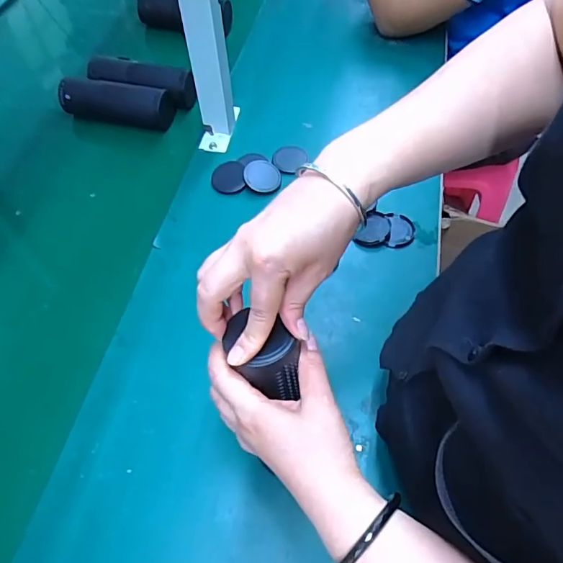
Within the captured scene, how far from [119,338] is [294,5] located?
29.97 inches

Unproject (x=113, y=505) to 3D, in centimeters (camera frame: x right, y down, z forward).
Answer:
(-15.4, 20.5, 42.3)

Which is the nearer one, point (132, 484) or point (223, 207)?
point (132, 484)

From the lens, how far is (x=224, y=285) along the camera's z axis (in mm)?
296

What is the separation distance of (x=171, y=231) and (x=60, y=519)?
1.088 feet

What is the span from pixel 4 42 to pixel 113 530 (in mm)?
2052

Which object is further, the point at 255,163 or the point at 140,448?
the point at 255,163

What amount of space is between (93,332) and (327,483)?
70.0cm

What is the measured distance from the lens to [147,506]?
421 millimetres

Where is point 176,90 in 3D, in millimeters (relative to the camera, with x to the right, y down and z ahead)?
(-157, -287, 692)

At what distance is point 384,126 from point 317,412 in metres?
0.200

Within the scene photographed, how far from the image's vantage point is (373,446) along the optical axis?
44.2cm

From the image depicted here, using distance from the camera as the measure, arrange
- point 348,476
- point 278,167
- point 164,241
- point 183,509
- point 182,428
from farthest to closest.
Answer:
1. point 278,167
2. point 164,241
3. point 182,428
4. point 183,509
5. point 348,476

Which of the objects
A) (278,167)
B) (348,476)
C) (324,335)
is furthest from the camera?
(278,167)

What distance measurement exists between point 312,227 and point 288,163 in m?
0.382

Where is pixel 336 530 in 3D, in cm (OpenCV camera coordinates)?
(3.2, 14.6, 27.0)

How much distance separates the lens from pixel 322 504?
0.278 m

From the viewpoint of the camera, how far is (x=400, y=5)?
766 mm

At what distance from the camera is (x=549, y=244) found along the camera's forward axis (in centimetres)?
19.4

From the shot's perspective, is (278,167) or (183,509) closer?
(183,509)

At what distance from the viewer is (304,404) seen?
1.012 ft

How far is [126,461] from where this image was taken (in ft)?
1.445

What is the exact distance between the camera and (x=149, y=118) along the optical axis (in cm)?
69.1
